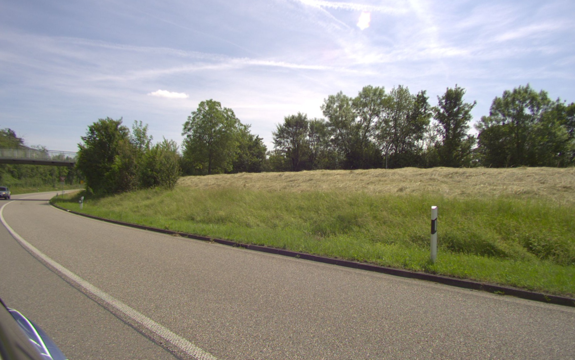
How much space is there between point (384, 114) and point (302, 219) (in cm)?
3008

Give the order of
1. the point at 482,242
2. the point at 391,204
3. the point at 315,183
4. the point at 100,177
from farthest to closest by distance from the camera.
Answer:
the point at 100,177 → the point at 315,183 → the point at 391,204 → the point at 482,242

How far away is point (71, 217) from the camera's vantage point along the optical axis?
58.8 ft

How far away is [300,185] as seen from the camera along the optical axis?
16380 millimetres

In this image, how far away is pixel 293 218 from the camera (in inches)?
438

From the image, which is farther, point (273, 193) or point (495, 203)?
point (273, 193)

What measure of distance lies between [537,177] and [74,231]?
53.7 feet

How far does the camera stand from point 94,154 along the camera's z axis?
113 ft

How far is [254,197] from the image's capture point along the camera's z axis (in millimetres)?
14441

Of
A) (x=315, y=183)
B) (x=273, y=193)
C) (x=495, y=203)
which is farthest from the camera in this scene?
(x=315, y=183)

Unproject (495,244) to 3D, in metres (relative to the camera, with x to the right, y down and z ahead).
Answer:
(4.39, 1.32, 6.62)

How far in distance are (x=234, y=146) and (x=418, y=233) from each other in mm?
39877

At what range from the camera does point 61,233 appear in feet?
34.5

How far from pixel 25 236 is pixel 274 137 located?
39999mm

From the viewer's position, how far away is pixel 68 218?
679 inches

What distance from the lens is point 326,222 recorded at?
10358 mm

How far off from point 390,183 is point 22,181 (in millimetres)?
97421

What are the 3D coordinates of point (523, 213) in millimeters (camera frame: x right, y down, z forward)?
(5819, 800, 7714)

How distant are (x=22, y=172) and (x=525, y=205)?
102m

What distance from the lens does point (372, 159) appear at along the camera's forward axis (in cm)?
3680

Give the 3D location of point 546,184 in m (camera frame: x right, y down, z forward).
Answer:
(8.01, 0.14, 9.71)

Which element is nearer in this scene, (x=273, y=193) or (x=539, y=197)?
(x=539, y=197)

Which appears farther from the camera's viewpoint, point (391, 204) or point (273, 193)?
point (273, 193)
